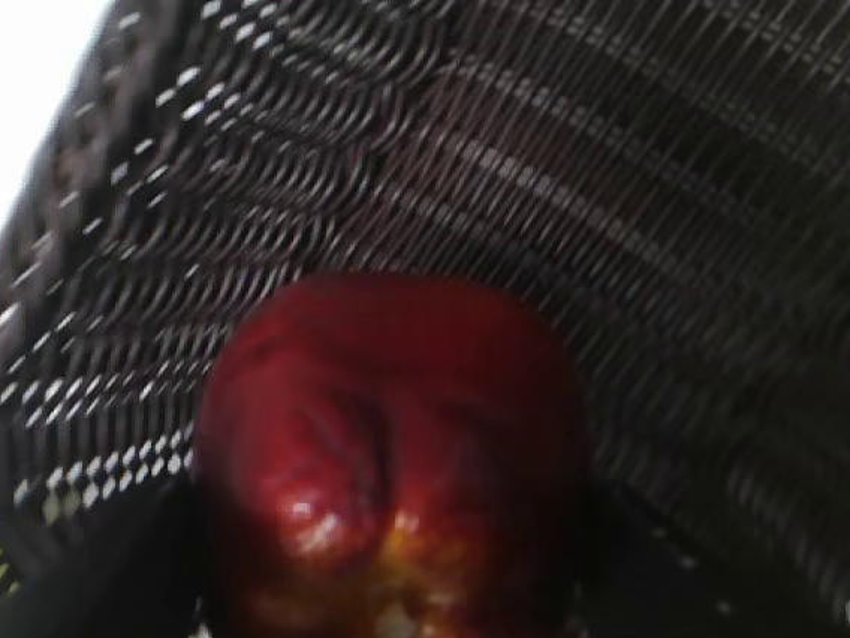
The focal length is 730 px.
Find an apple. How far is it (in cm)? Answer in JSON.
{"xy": [362, 569], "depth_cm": 9.6}
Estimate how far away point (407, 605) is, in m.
0.099
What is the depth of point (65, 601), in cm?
8.2
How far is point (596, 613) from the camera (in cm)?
10.9
